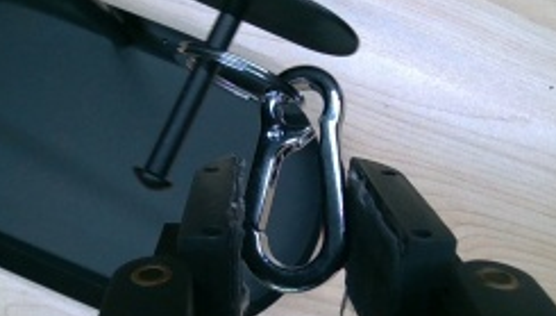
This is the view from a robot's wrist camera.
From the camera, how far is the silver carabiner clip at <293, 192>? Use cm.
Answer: In camera coordinates, the silver carabiner clip at <293, 192> has a depth of 28.5 centimeters.
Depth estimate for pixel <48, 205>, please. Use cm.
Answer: In camera coordinates, pixel <48, 205> has a depth of 28.4 centimeters.
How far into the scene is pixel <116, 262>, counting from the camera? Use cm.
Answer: Looking through the camera, pixel <116, 262> is about 28.3 centimeters away.
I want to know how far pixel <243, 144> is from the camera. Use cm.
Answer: Pixel <243, 144> lies at roughly 28.6 centimeters from the camera.
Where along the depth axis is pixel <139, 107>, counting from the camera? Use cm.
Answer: In camera coordinates, pixel <139, 107> has a depth of 28.7 centimeters.
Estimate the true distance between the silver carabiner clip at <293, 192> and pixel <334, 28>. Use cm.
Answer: The distance of the silver carabiner clip at <293, 192> from pixel <334, 28> is about 19.3 centimeters.
